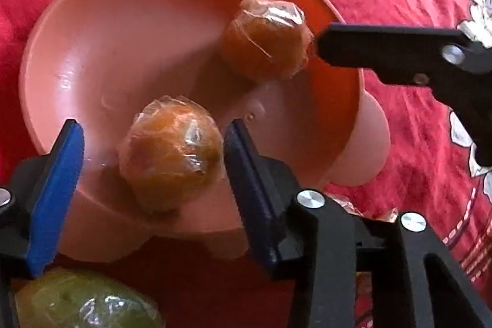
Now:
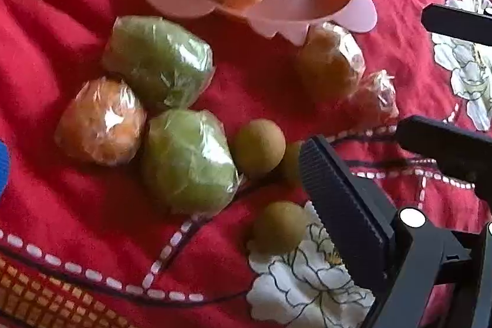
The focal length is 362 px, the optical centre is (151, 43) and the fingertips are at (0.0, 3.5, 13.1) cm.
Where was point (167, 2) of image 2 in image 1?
[80, 247]
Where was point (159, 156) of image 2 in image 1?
out of view
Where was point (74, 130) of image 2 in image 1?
out of view
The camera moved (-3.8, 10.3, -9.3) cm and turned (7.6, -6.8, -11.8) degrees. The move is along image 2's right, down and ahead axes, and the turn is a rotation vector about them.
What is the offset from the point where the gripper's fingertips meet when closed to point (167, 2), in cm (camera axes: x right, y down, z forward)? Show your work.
Same point in image 1: (80, 247)
Lens distortion: large, but it mostly cancels out here
Without the rotation = (80, 247) rotated by (-7.6, 6.8, 11.8) degrees = (72, 293)
Parallax in y = 293 - 2 = 291 px
Pixels from centre = 293 - 43 = 250 px
Depth = (focal length * move down - pixels from centre * move ahead) / parallax = (362 * 10.3 - 250 * (-9.3)) / 291 = (3728.6 - (-2325)) / 291 = 6053.6 / 291 = 20.8 cm
Right of the camera = (x - centre x) * depth / focal length = (167 - 151) * 20.8 / 362 = 0.9 cm
Down from the camera = (y - centre y) * depth / focal length = (2 - 43) * 20.8 / 362 = -2.4 cm
From the fingertips = (right, down, depth) - fingertips = (0.9, -2.4, 20.8) - (0.0, 3.5, 13.1) = (0.9, -5.9, 7.7) cm
Is that point where the fingertips would close? no
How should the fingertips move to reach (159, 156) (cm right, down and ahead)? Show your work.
Same point in image 1: out of view, so can't triangulate
Estimated depth ≈ 14.7 cm
Right of the camera ≈ 0.3 cm
Down from the camera ≈ 4.8 cm
From the fingertips = (right, down, depth) - fingertips = (0.3, 4.8, 14.7) - (0.0, 3.5, 13.1) = (0.3, 1.3, 1.6) cm
Is that point where the fingertips would close? maybe
